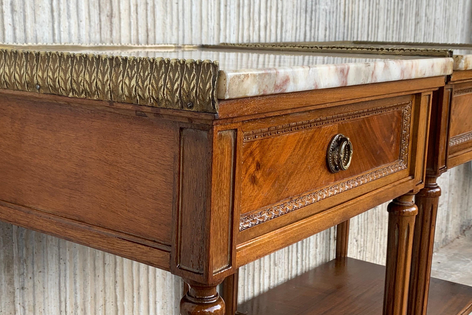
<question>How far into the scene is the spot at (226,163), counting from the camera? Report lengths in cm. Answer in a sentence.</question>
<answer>The spot at (226,163) is at a depth of 99.7 cm.</answer>
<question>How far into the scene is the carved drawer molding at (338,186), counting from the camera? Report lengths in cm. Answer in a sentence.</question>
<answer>The carved drawer molding at (338,186) is at a depth of 120.4 cm.</answer>
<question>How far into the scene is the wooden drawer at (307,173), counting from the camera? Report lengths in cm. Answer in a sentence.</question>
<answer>The wooden drawer at (307,173) is at a depth of 113.7 cm.</answer>
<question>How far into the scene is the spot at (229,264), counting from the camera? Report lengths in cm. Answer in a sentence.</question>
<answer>The spot at (229,264) is at a depth of 103.1 cm.</answer>
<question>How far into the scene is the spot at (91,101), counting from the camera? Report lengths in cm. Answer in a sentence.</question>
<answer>The spot at (91,101) is at a depth of 105.5 cm.</answer>
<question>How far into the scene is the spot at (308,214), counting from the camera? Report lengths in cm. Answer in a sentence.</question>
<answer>The spot at (308,214) is at a depth of 115.7 cm.</answer>
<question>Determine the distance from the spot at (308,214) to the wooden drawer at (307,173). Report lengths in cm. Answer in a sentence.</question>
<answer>The vector from the spot at (308,214) to the wooden drawer at (307,173) has a length of 5.3 cm.</answer>
